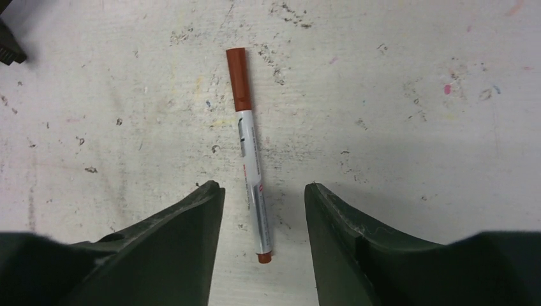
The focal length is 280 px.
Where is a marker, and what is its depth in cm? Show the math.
Location: (235, 53)
Endpoints: (235, 48), (264, 263)
Size in the image = √((264 - 235)² + (263 - 48)²) = 217 px
Actual size ≈ 14.3 cm
Distance from the camera = focal length · actual size / size in the image = 280 · 14.3 / 217 = 18.5 cm
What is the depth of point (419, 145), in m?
0.165
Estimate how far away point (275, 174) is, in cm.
18.3
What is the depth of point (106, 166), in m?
0.208
